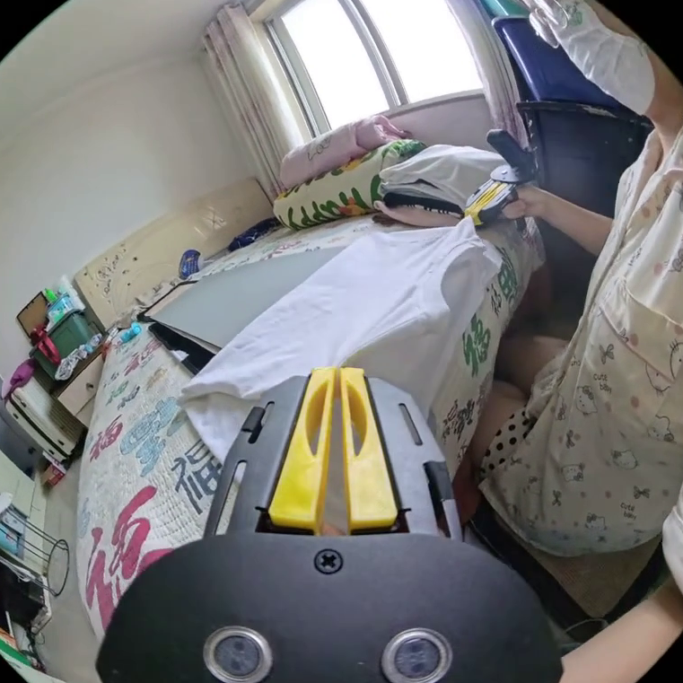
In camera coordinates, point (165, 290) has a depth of 327.6 centimetres.
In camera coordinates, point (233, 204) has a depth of 430.0 centimetres.
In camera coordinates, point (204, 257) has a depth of 404.9 centimetres.
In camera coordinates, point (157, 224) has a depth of 342.7 centimetres.
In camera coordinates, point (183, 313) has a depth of 182.1 centimetres.
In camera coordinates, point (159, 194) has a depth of 332.4 centimetres.
